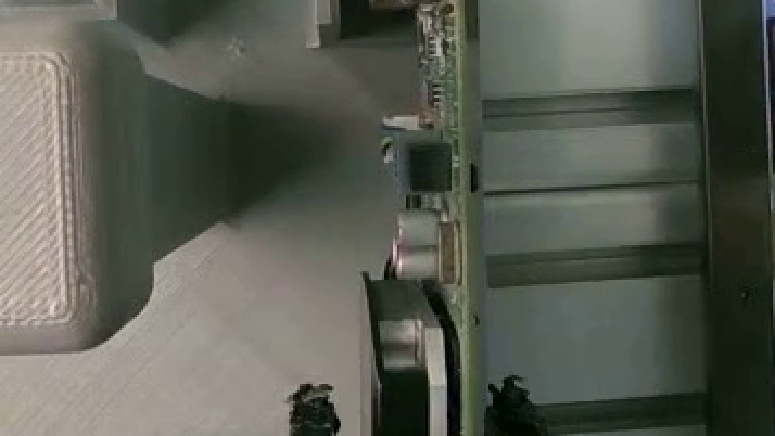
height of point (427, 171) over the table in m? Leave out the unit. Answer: 0.076
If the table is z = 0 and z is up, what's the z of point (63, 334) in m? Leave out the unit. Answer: 0.141
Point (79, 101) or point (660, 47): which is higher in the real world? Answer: point (79, 101)
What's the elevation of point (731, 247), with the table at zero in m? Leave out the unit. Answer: 0.015
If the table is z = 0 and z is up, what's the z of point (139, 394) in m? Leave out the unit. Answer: 0.000
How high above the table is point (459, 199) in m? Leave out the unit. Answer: 0.081
